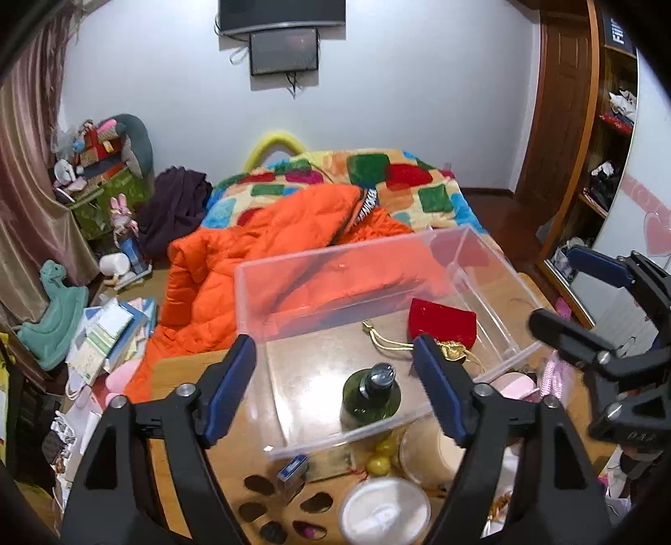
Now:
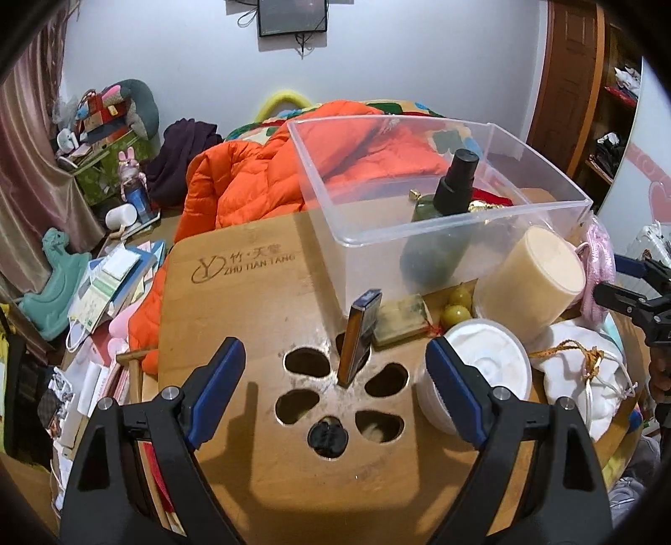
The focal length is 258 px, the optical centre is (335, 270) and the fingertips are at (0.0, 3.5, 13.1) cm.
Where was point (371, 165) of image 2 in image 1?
[334, 277]
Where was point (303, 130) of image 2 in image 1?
[249, 275]
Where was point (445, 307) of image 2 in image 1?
[371, 452]
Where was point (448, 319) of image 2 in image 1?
[370, 467]
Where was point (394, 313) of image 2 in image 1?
[324, 461]
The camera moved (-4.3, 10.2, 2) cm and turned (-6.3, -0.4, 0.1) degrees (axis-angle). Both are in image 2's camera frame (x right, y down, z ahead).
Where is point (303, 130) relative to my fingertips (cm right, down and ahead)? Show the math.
In image 1: (249, 275)
Lens distortion: too large to triangulate
Depth by eye ≈ 20.4 cm
Right of the camera ≈ -2.8 cm
Down from the camera ≈ -12.5 cm
From the fingertips = (right, down, depth) - fingertips = (-2.8, -12.5, 20.4) - (0.0, 3.5, 13.1) = (-2.8, -16.0, 7.3) cm
Between the fingers? no
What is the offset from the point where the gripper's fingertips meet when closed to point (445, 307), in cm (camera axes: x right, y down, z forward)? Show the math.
In image 1: (371, 452)
Lens distortion: too large to triangulate
Depth by eye ≈ 16.6 cm
Right of the camera ≈ 7.6 cm
Down from the camera ≈ 2.5 cm
From the fingertips = (right, down, depth) - fingertips = (7.6, 2.5, 16.6) - (0.0, 3.5, 13.1) = (7.6, -1.0, 3.5) cm
Between the fingers? no
